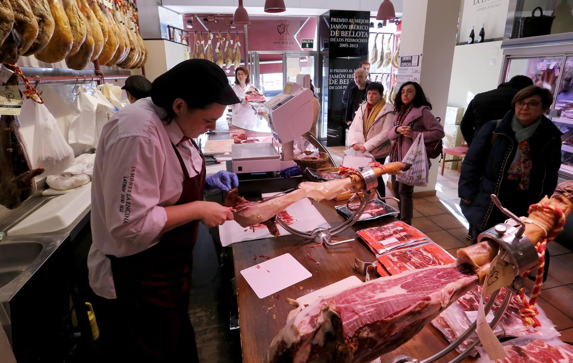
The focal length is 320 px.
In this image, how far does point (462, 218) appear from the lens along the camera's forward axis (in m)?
4.18

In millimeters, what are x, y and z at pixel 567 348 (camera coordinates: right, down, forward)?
(952, 566, 1068)

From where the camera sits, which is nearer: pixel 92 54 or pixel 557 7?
pixel 92 54

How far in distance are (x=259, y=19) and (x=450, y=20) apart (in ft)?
17.3

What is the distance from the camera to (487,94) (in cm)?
357

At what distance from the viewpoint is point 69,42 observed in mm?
1937

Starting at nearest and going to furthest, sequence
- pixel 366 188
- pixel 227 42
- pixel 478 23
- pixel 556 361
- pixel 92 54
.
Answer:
pixel 556 361 < pixel 366 188 < pixel 92 54 < pixel 478 23 < pixel 227 42

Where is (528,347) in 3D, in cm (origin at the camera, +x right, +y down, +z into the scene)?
(82, 56, 107)

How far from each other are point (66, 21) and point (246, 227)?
1644mm

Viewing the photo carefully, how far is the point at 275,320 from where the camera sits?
1.20m

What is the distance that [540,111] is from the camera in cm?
233

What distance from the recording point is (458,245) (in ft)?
11.4

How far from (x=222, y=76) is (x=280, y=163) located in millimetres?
1123

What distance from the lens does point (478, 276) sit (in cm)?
85

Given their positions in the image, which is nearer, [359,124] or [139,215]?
[139,215]

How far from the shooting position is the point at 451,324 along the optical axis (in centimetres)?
114

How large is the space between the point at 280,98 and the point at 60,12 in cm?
140

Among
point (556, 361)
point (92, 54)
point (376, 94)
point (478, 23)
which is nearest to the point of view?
point (556, 361)

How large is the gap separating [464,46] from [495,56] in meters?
0.89

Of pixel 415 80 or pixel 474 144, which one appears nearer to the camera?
pixel 474 144

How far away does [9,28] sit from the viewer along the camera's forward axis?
1330mm

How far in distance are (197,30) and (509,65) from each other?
22.5 ft

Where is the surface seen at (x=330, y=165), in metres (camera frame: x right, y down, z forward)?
(0.41, -0.15, 2.96)
